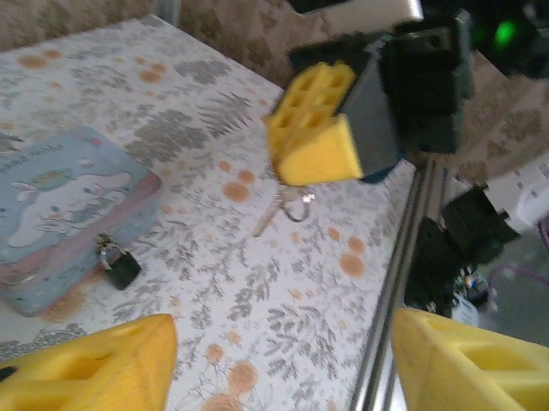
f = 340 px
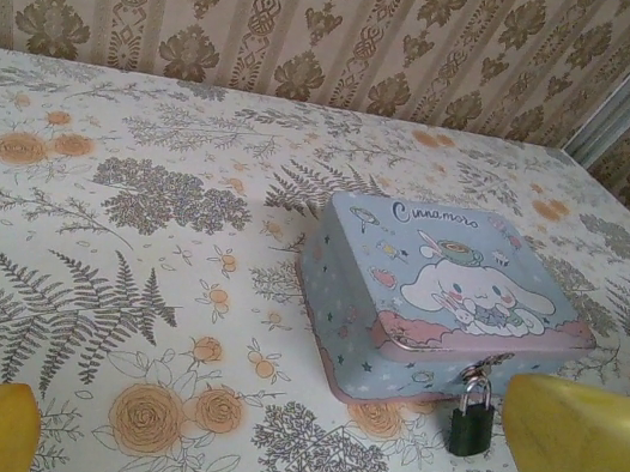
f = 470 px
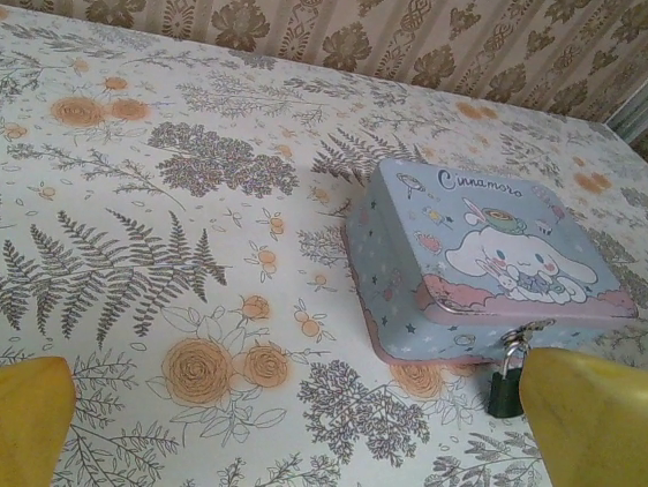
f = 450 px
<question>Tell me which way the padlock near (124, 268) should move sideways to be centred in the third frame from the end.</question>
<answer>Right</answer>
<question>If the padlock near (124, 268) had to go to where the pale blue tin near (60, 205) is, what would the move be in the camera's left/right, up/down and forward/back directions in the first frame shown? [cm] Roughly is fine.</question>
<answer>Left 5 cm / up 7 cm / back 3 cm</answer>
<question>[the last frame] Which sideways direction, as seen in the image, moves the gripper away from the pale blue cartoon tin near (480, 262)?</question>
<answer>Left</answer>
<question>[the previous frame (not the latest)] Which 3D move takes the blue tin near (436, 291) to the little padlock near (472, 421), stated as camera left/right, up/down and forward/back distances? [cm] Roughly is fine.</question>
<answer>Right 2 cm / down 8 cm / back 0 cm</answer>
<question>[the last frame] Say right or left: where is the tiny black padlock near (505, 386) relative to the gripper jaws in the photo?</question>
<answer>Right</answer>
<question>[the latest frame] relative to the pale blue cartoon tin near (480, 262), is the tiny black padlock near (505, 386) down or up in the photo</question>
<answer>Down</answer>
